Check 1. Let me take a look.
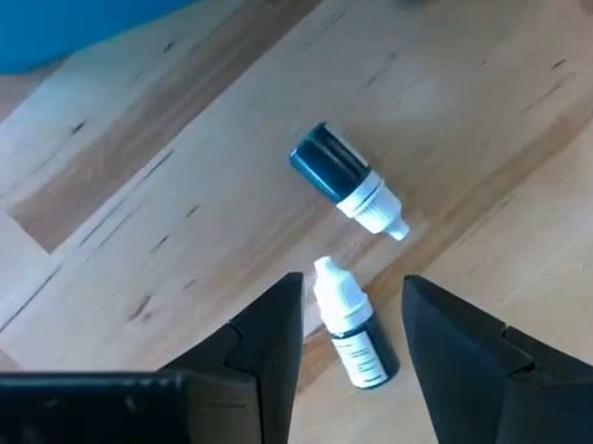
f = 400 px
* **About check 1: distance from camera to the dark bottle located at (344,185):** 13.1 centimeters
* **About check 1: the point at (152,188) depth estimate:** 14.9 centimeters
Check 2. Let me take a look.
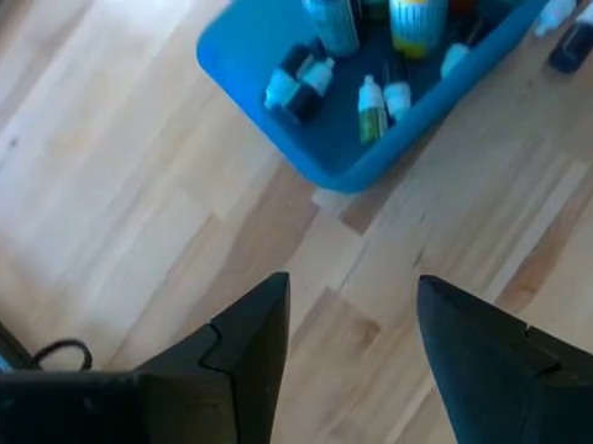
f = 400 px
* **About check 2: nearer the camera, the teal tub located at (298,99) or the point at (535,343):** the point at (535,343)
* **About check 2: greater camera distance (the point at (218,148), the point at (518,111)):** the point at (218,148)
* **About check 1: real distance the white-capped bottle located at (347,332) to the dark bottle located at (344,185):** 5.2 centimeters
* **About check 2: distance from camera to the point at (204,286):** 28.5 centimeters
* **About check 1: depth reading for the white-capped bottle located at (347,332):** 14.1 centimeters
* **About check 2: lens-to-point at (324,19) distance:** 24.1 centimeters
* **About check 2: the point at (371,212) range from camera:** 26.0 centimeters
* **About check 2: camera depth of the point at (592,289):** 21.6 centimeters
